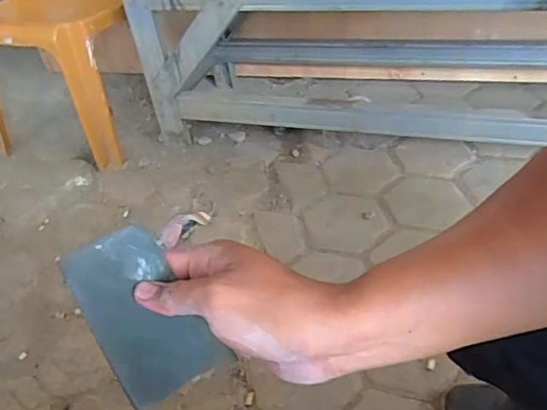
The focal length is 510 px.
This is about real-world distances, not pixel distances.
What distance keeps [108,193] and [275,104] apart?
0.508 metres

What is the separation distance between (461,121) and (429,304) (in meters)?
0.966

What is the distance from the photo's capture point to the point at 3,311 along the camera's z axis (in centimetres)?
108.8

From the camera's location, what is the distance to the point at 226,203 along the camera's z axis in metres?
1.311

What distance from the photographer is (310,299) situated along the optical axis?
1.082 feet

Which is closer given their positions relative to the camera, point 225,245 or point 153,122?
point 225,245

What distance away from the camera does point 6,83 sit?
1.784m

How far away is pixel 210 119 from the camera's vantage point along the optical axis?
4.669 ft

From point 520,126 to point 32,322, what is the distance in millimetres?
1149

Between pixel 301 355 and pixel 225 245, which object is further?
pixel 225 245

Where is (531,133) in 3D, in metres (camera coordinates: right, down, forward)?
(0.574, -0.159, 1.158)

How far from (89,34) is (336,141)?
2.294 feet

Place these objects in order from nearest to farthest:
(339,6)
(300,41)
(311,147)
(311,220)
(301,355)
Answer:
(301,355) → (339,6) → (311,220) → (311,147) → (300,41)

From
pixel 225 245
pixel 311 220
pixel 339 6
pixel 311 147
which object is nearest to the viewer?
pixel 225 245

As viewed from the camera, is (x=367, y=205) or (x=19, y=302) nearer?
(x=19, y=302)

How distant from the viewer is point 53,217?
4.302ft

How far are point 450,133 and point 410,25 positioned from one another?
1.360 ft

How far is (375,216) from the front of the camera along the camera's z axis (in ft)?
3.967

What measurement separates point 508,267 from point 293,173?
105.0cm

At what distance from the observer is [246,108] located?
134.1 cm

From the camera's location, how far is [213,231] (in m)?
1.222

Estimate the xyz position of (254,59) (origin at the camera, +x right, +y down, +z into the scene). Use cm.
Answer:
(-6.4, -48.5, 170.1)

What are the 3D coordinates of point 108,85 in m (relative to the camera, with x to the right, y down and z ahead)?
(-0.589, -0.427, 1.814)
